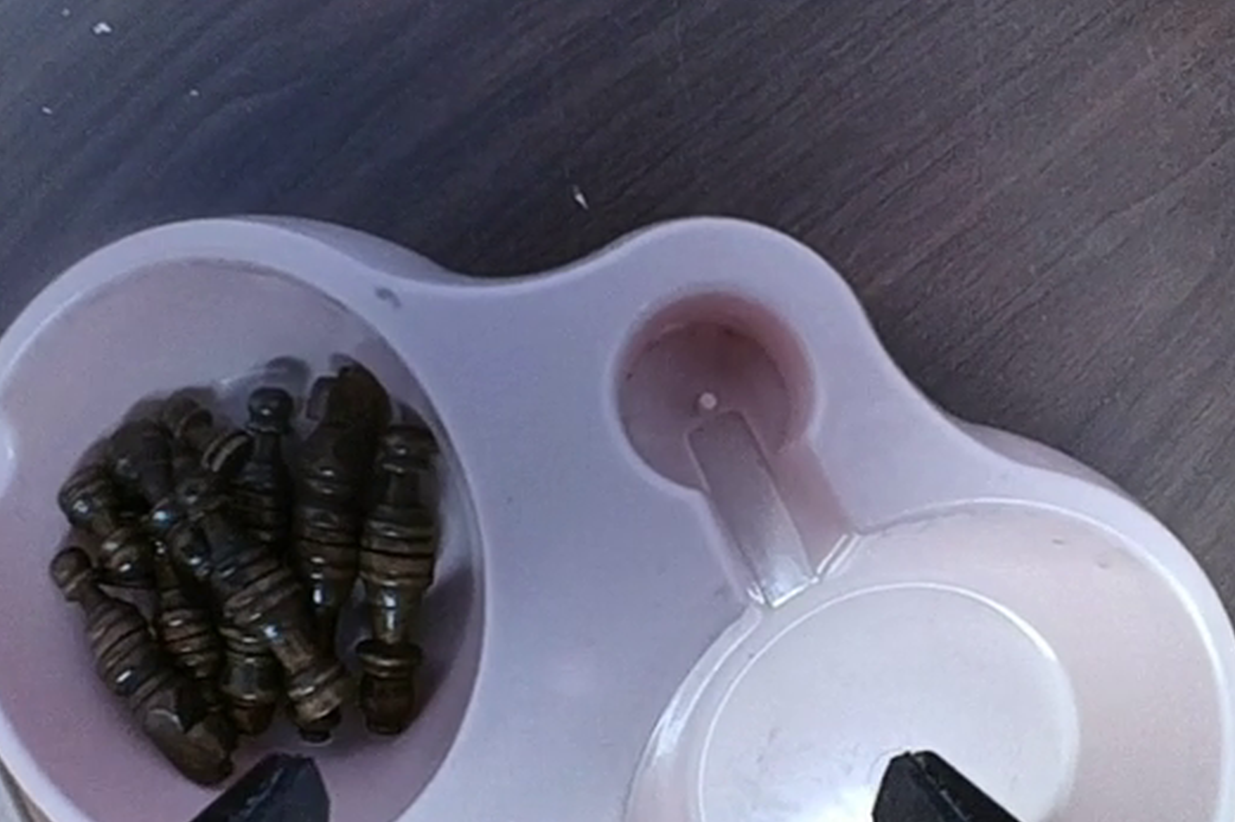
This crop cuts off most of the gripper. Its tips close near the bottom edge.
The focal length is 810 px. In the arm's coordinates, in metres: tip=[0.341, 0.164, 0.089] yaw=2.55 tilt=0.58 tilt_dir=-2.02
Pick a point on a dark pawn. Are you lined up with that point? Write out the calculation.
Dark pawn: pixel (188, 730)
Spot straight below the gripper: (618, 744)
Gap right in the image ≈ -0.096 m
Gap up in the image ≈ -0.011 m
Image right, in the arm's axes = (cos(yaw), sin(yaw)) = (cos(2.55), sin(2.55)) = (-0.830, 0.558)
Image up, in the arm's axes = (-sin(yaw), cos(yaw)) = (-0.558, -0.830)
Move = gap right × image right + gap up × image up = -0.096 × (-0.830, 0.558) + (-0.011) × (-0.558, -0.830) = (0.086, -0.044) m
Target = tip + move = (0.341, 0.164) + (0.086, -0.044) = (0.427, 0.120) m
Distance to move = √(0.086² + (-0.044)²) = 0.097 m
Lined up (within 0.02 m)? 0.097 ≥ 0.02, so no
